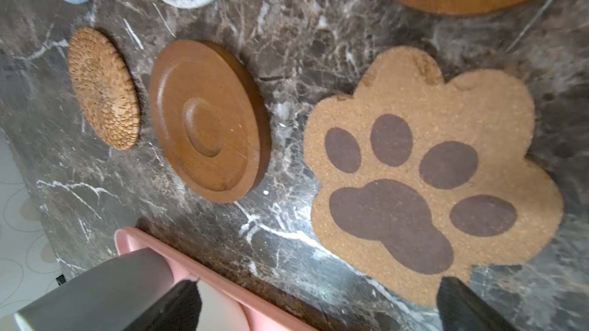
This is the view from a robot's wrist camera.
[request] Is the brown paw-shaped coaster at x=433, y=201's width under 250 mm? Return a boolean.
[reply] true
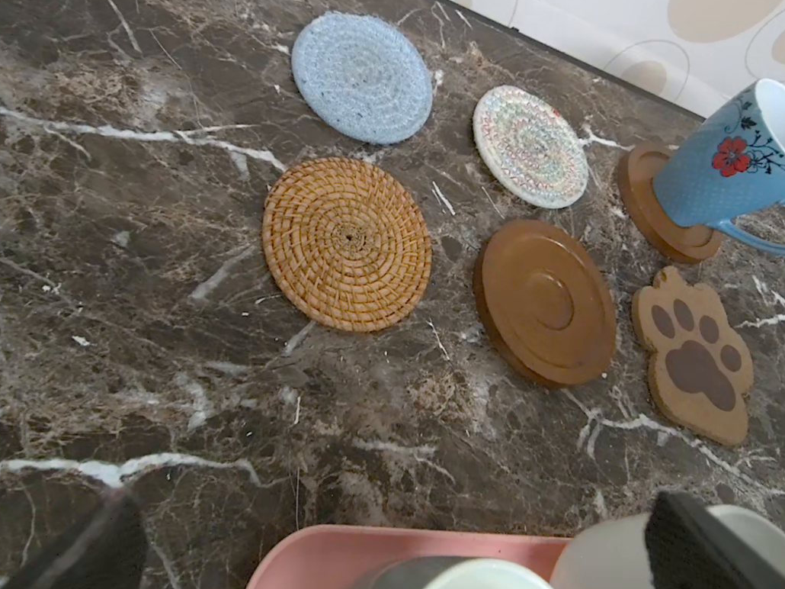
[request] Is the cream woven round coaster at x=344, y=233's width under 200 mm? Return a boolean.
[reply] true
